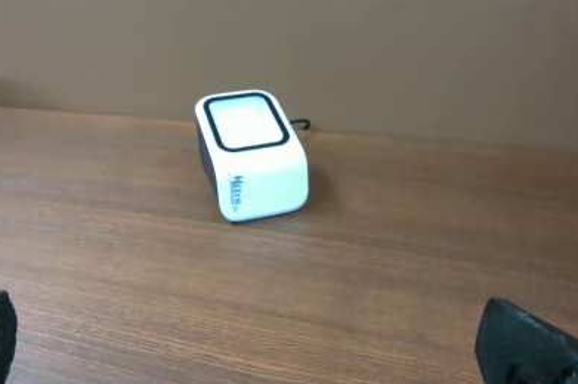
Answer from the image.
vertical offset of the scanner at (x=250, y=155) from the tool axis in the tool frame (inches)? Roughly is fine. 5 down
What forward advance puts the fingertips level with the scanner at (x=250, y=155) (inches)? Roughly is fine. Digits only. 13
